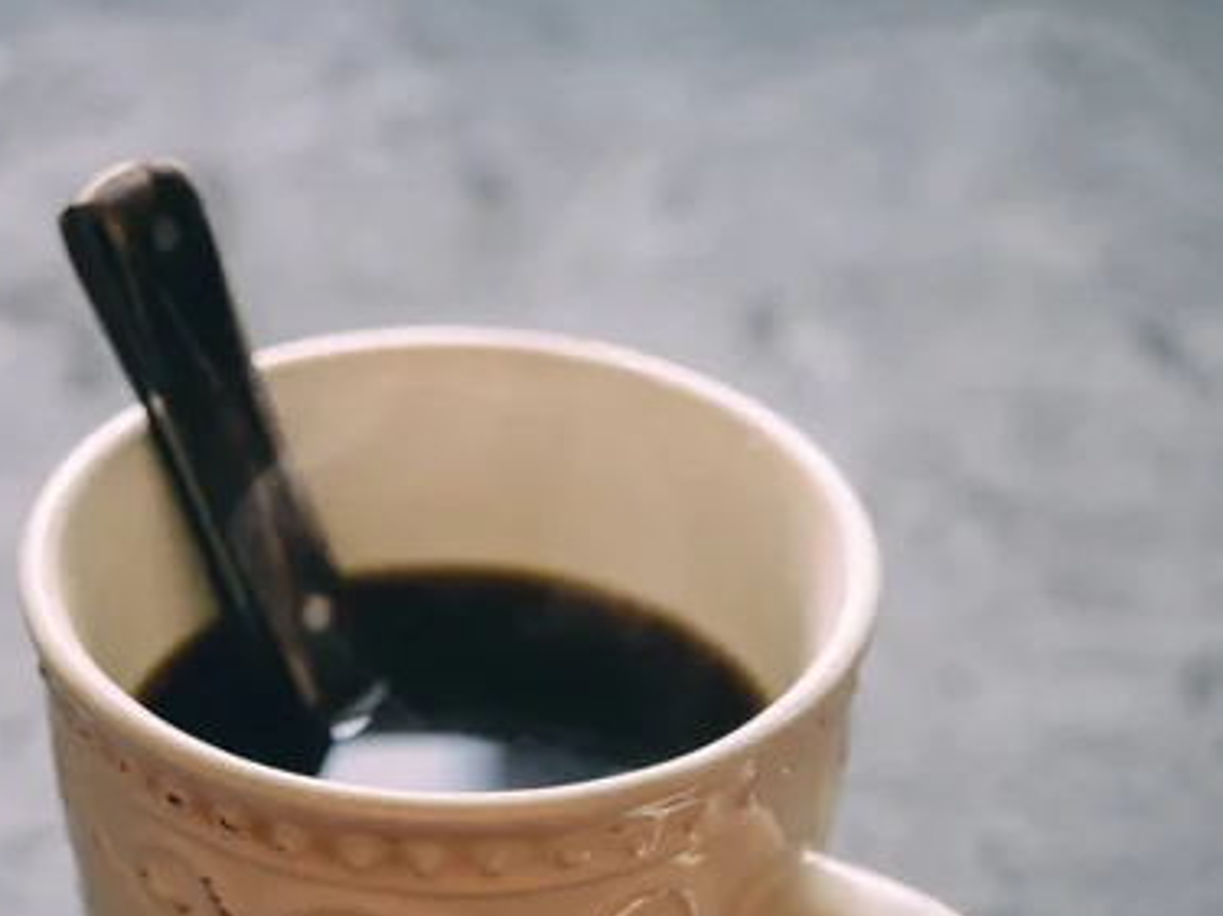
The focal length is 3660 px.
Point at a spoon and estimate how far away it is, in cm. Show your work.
Position in the image: (220, 454)
Endpoints: (115, 167), (331, 741)
Size in pixels = √((331 - 115)² + (741 - 167)²) = 613 px
Actual size ≈ 6.7 cm
Distance from the camera = focal length · actual size / size in pixels = 3660 · 6.7 / 613 = 40.0 cm
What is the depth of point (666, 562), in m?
0.422
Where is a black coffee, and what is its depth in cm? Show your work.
Position in the image: (487, 686)
Endpoints: (141, 692), (748, 679)
Size in pixels = √((748 - 141)² + (692 - 679)²) = 607 px
Actual size ≈ 7.0 cm
Distance from the camera = focal length · actual size / size in pixels = 3660 · 7.0 / 607 = 42.2 cm
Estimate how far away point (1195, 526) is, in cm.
56.1
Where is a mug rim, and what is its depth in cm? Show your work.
Position in the image: (406, 800)
Endpoints: (27, 624), (875, 578)
Size in pixels = √((875 - 27)² + (624 - 578)²) = 849 px
Actual size ≈ 8.6 cm
Distance from the camera = focal length · actual size / size in pixels = 3660 · 8.6 / 849 = 37.1 cm
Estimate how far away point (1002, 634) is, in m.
0.538
